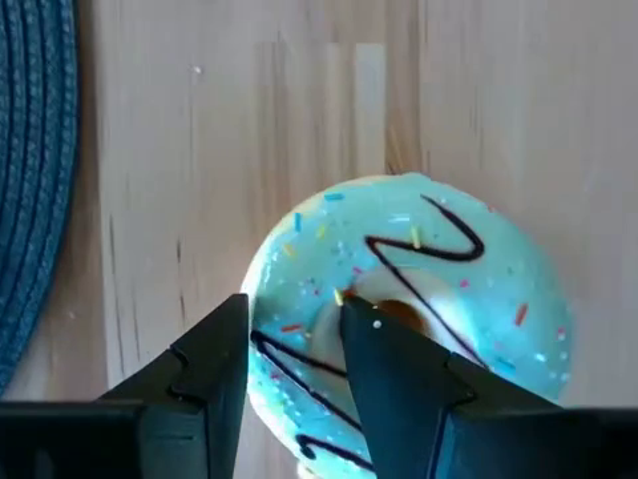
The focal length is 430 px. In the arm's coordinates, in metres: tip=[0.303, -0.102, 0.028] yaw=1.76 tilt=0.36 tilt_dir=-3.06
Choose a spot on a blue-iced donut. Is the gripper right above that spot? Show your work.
Blue-iced donut: pixel (395, 240)
Going straight down, the gripper lands at: (303, 319)
Error right in the picture ≈ 0.020 m
Error up in the picture ≈ 0.020 m
Picture right, in the arm's axes = (cos(yaw), sin(yaw)) = (cos(1.76), sin(1.76)) = (-0.188, 0.982)
Picture up, in the arm's axes = (-sin(yaw), cos(yaw)) = (-0.982, -0.188)
Move = error right × picture right + error up × picture up = 0.020 × (-0.188, 0.982) + 0.020 × (-0.982, -0.188) = (-0.023, 0.016) m
Goal = tip + move = (0.303, -0.102) + (-0.023, 0.016) = (0.280, -0.086) m
Length of the move = √((-0.023)² + 0.016²) = 0.028 m
Lined up (within 0.02 m)? 0.028 ≥ 0.02, so no
